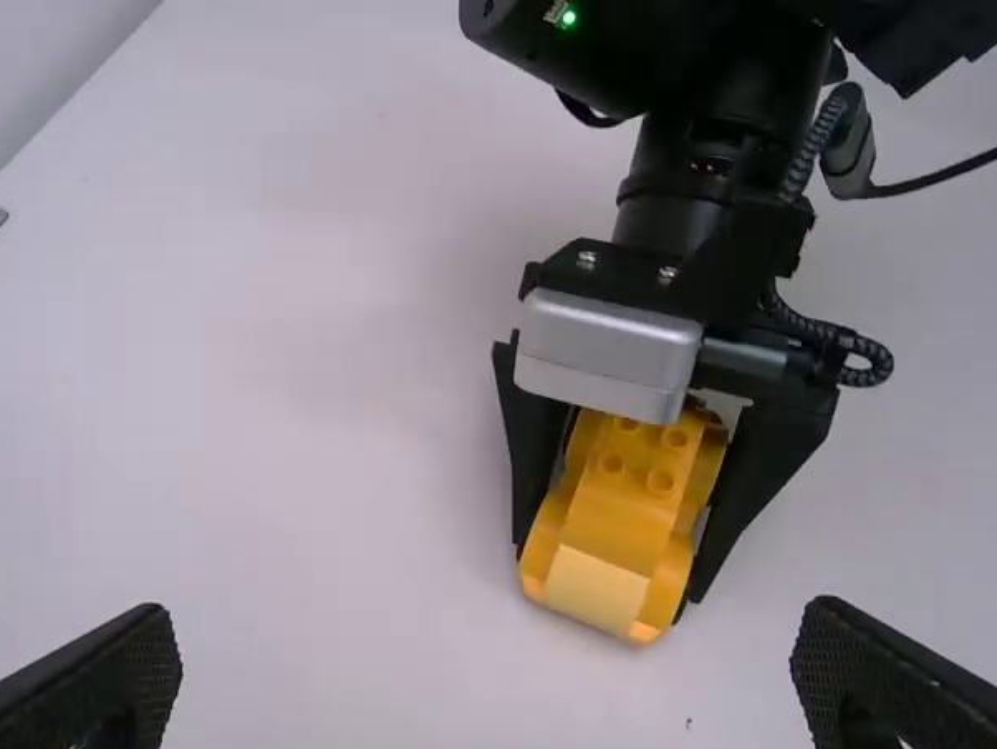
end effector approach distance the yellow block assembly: 10.3 cm
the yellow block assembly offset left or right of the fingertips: right: 4.8 cm
